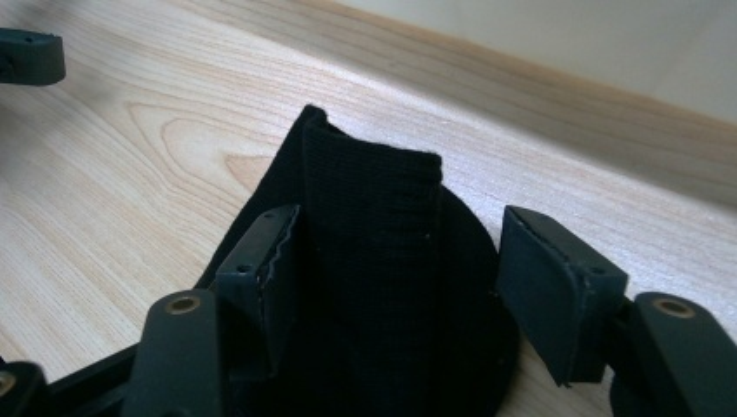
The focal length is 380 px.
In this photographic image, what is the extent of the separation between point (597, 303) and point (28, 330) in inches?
8.76

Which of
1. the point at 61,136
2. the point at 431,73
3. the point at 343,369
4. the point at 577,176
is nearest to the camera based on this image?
the point at 343,369

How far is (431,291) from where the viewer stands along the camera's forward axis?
0.288ft

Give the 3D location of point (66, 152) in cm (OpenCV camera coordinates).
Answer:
(-15.4, -2.9, 19.1)

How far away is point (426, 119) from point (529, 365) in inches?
3.29

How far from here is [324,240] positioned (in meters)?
0.09

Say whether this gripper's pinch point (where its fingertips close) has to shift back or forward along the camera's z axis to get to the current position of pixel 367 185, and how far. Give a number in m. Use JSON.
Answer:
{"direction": "back", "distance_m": 0.025}

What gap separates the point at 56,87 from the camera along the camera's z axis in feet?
0.68

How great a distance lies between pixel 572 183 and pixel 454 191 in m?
0.04

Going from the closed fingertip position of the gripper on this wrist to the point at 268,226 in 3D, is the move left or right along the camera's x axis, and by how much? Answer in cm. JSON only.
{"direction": "left", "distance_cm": 3.1}

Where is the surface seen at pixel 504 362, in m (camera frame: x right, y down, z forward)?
(0.032, 0.036, 0.089)

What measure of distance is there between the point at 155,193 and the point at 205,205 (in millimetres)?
29

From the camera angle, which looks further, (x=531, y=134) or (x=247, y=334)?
(x=531, y=134)

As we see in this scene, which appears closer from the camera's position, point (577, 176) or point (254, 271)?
point (254, 271)

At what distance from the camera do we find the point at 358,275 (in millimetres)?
88

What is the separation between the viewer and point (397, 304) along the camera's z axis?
8.7 cm

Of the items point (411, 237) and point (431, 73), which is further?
point (431, 73)

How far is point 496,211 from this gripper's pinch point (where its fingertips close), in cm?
3.3

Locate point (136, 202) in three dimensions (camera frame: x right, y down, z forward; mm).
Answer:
(-103, -3, 167)

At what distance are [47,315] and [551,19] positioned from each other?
0.23m

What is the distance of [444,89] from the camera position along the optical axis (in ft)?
0.44

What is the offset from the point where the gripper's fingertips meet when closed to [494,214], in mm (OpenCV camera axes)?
(31, -5, 6)

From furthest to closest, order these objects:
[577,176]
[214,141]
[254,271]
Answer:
[214,141]
[577,176]
[254,271]

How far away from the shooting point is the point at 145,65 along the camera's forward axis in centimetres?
18.8

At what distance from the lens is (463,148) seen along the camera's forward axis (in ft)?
0.42

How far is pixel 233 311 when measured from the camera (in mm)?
68

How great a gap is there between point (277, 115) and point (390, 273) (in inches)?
3.78
